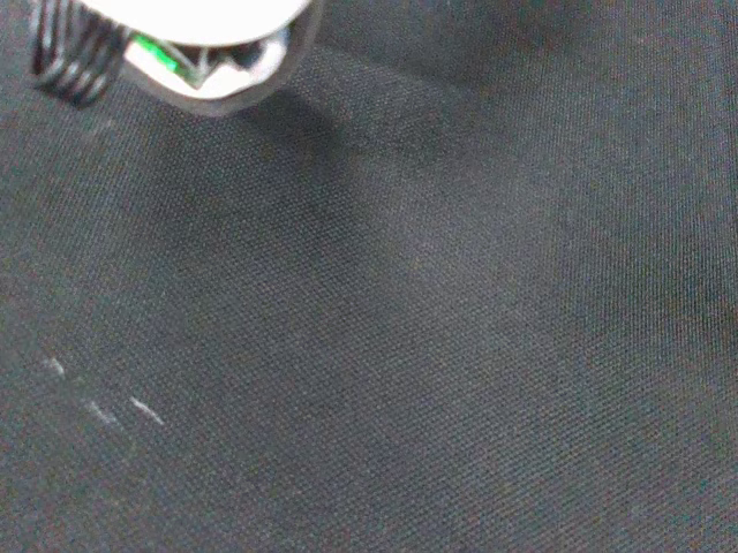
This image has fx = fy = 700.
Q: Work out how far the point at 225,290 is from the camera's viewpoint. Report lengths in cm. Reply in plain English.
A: About 11.6 cm from the camera.
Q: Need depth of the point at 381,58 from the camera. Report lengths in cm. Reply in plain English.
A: Its depth is about 14.1 cm.
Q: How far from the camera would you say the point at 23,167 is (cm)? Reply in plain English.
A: That's 11.8 cm.
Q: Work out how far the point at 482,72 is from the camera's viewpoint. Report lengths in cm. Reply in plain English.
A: Somewhere near 14.4 cm.
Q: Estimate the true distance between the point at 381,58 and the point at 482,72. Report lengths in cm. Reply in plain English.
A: Straight line: 2.1 cm.
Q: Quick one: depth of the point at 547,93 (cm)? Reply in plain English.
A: That's 14.5 cm.
